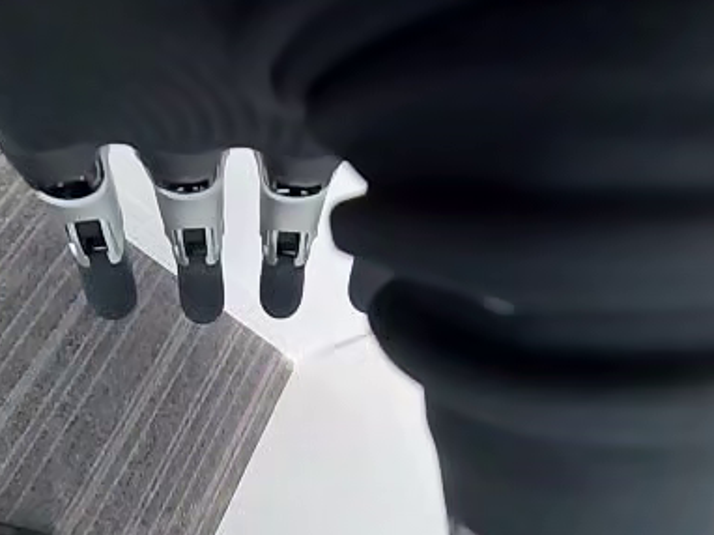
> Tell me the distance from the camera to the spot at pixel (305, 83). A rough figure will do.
0.07 m.
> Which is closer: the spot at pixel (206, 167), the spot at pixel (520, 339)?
The spot at pixel (520, 339) is the nearer one.
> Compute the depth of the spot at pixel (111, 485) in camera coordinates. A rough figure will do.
About 0.55 m.
